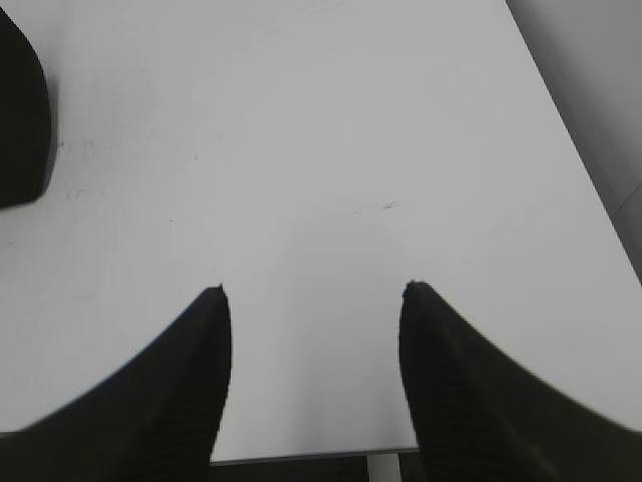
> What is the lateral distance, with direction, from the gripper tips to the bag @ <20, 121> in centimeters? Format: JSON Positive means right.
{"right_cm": -21.7}
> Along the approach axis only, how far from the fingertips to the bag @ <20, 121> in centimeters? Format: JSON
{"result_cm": 27.5}
